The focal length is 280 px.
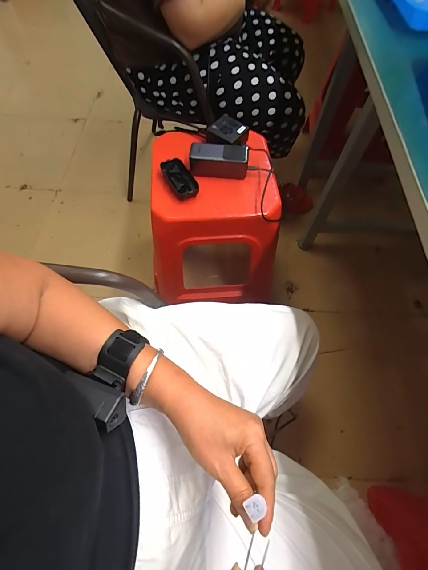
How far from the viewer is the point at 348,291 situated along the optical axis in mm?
1124

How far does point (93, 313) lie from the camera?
0.298 metres

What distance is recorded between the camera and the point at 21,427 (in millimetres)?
182

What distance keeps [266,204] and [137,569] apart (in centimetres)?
60.0

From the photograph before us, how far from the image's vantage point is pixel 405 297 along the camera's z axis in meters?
1.067

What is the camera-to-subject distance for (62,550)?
173mm

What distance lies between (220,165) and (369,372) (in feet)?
2.610

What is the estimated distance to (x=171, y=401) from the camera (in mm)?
267

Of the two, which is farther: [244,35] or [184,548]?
[244,35]

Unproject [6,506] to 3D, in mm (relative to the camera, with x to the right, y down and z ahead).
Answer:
(-116, 124, 158)

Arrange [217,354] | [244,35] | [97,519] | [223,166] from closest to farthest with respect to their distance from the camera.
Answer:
1. [97,519]
2. [217,354]
3. [223,166]
4. [244,35]

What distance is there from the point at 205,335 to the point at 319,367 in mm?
646

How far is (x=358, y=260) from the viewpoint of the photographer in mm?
1180

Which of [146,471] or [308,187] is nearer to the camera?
[146,471]

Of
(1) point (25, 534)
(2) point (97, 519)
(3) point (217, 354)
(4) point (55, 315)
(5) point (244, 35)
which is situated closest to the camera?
(1) point (25, 534)

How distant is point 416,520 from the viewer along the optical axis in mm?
621

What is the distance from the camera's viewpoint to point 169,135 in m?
0.754

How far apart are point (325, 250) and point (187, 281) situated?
604mm

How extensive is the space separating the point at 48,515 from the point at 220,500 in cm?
28.2

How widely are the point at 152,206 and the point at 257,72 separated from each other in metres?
0.549

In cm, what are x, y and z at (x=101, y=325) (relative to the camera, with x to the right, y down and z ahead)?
(-11.7, 4.2, 29.2)

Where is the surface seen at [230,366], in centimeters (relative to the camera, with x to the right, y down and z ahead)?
(2.5, 12.0, 41.6)

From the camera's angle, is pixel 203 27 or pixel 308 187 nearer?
pixel 203 27
